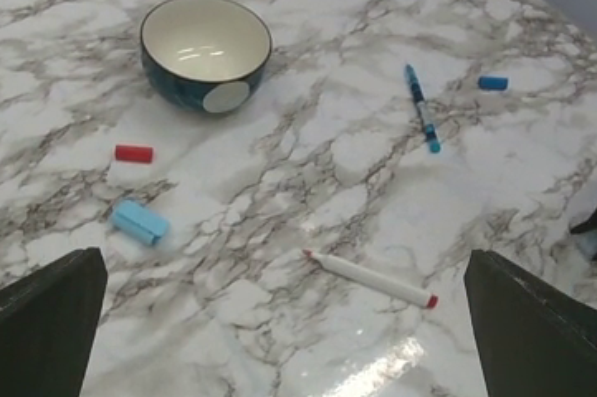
Operator: For someone facing the lens head-on, which arm, right or left, would have to reach across their body to touch the red cap at pixel (134,154)?
Robot: left
Operator: Is the light blue cap at pixel (139,220) less or more of a hazard to an arm working on the right side of the view than to one on the left?
Robot: less
Operator: If the goal is to get the red cap at pixel (134,154) farther from the photo's vertical midline, should I tap its left or right side?
Robot: right
Operator: In a left-to-right scan of the image, is the bowl at pixel (177,81) met before or after the midpoint?
Robot: before
